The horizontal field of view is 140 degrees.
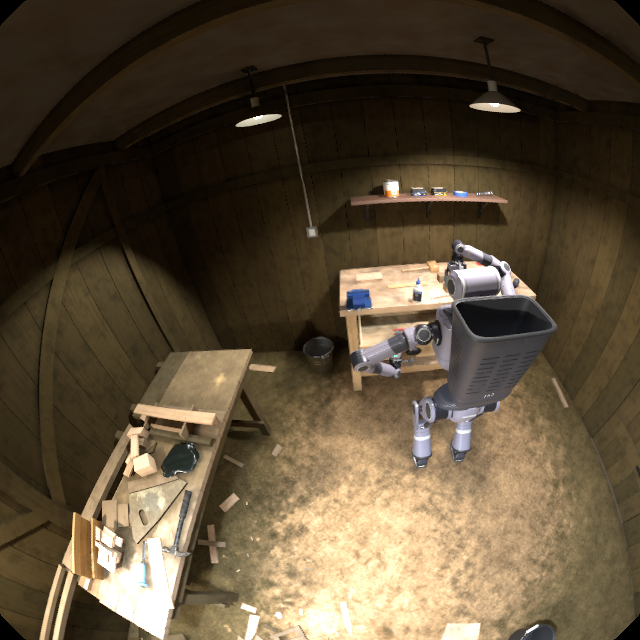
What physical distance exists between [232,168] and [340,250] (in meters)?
1.108

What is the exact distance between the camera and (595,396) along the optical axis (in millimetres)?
1209

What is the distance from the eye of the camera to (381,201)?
1605 millimetres

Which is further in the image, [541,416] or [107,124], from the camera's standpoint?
[541,416]

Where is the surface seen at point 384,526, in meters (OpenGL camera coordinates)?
(0.404, -1.293, -1.250)

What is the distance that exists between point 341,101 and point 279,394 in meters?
2.463

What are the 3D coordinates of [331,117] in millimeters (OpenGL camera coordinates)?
(82, 1436, -1472)

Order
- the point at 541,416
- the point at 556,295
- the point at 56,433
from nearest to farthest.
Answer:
the point at 56,433 → the point at 541,416 → the point at 556,295

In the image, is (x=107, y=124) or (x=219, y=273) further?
(x=219, y=273)

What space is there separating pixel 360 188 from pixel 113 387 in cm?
223.8

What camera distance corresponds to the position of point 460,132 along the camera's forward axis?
4.616ft

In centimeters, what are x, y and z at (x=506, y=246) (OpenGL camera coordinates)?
(168.5, 66.4, -188.7)

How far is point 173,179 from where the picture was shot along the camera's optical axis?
5.795ft

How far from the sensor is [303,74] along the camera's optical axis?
100.6cm

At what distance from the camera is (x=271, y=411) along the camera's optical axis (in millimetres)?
2169

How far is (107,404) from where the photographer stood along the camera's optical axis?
122.6cm

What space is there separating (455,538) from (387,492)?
1.898 feet

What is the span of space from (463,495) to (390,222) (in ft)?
6.798

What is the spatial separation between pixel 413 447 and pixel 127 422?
1.965 metres

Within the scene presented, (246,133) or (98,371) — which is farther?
(246,133)

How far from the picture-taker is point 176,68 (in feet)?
2.129

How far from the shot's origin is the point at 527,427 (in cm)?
151.5

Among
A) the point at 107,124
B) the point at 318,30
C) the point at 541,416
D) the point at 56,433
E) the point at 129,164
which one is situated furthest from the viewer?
the point at 541,416
